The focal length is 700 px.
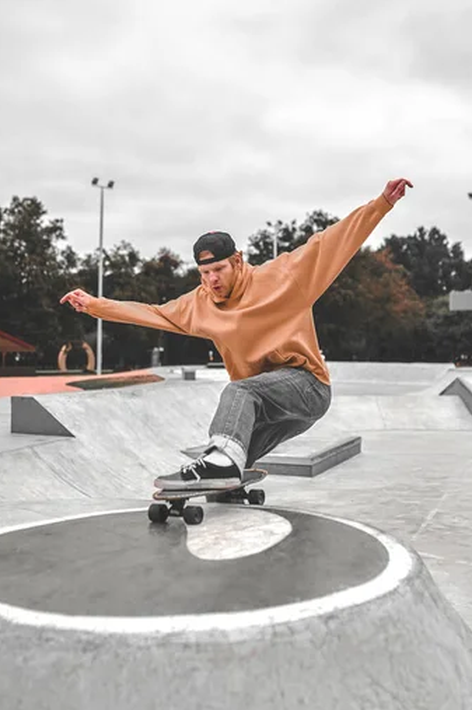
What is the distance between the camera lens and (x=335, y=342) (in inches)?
2034

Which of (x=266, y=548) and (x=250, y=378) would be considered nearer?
(x=266, y=548)

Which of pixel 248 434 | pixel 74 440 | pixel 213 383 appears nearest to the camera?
pixel 248 434

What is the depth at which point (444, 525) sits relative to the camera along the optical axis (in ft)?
21.2

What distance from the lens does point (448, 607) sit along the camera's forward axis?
9.75ft

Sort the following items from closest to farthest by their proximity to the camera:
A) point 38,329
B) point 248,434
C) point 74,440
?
point 248,434 < point 74,440 < point 38,329

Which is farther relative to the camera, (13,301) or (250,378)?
(13,301)

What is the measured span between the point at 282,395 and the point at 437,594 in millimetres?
1431

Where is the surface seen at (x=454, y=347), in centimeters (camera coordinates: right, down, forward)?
(1660, -53, 5308)

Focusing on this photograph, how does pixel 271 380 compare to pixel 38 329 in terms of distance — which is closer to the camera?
pixel 271 380

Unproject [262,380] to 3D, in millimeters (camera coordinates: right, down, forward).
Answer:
(150, 142, 3953)

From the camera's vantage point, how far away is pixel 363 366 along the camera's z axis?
1390 inches

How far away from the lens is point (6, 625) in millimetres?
2384

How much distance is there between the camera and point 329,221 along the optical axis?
178 ft

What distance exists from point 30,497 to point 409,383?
23.3m

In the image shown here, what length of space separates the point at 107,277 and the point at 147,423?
3567cm

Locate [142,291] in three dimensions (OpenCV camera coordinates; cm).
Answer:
(-601, -405, 4508)

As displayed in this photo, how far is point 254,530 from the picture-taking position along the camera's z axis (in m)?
3.48

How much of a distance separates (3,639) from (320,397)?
2404 millimetres

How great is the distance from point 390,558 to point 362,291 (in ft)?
156

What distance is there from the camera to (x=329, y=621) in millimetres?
2394

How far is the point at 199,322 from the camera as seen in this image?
14.2 ft

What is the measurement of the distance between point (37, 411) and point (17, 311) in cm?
2980
